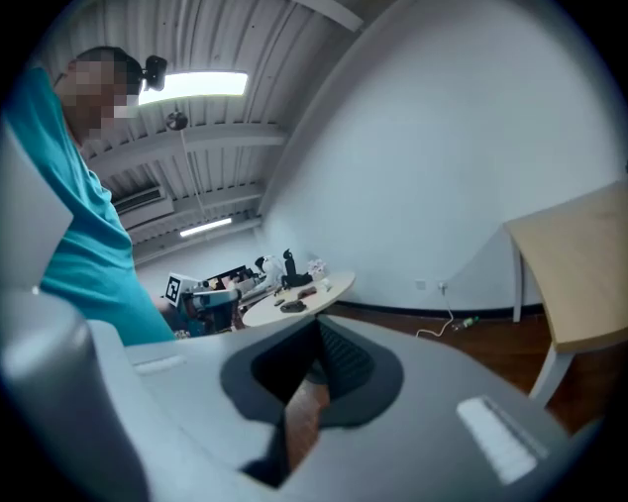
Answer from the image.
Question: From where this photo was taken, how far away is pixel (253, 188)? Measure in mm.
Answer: 3036 millimeters.

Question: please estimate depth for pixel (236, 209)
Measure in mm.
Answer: 3729 millimeters.

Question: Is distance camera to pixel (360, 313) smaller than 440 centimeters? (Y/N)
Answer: Y.

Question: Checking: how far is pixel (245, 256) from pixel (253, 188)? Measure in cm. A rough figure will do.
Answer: 186 centimeters.

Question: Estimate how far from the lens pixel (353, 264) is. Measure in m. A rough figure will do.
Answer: 1.77 meters.

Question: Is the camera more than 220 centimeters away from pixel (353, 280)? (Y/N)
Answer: N.

